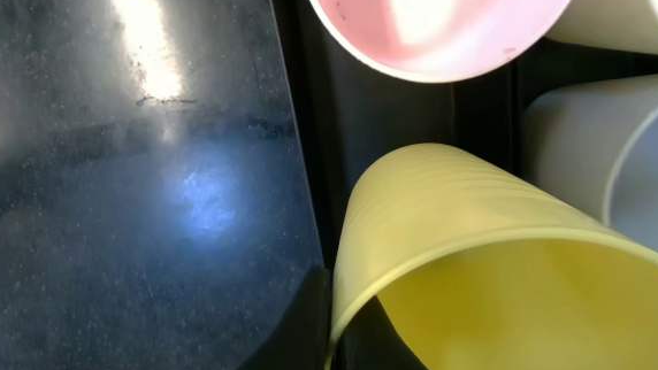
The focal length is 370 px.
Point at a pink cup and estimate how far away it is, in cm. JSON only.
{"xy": [433, 24], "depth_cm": 17.3}
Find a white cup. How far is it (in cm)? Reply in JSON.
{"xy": [606, 129], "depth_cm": 12.1}
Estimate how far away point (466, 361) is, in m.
0.106
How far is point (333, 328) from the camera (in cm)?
7.3
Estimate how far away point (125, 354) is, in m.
0.220
